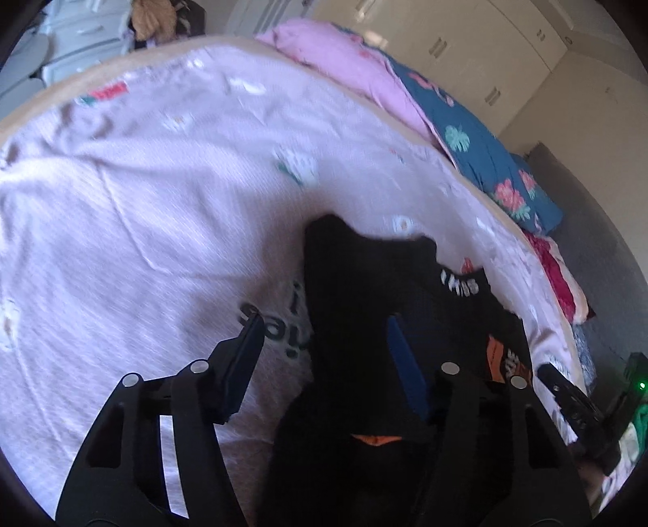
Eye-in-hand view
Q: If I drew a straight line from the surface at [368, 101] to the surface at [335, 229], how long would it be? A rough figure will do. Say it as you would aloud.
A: Eight hundred eighty-eight millimetres.
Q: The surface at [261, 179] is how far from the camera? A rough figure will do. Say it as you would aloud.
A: Two hundred five millimetres.
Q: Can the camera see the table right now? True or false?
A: False.
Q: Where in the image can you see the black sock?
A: Not in this picture.
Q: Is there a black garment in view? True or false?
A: True.
